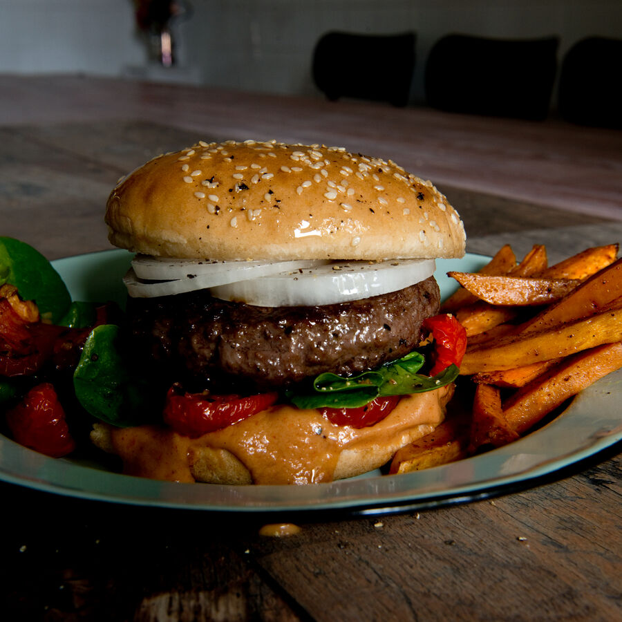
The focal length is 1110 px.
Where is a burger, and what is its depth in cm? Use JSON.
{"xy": [280, 312], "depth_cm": 34.1}
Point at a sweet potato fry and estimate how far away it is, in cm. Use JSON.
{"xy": [515, 288], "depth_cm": 39.0}
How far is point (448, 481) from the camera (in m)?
0.284
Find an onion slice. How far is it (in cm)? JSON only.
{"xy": [329, 282], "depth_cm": 33.8}
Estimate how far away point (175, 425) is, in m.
0.334
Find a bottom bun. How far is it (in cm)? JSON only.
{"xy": [273, 446], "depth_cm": 33.2}
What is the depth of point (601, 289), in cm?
36.8
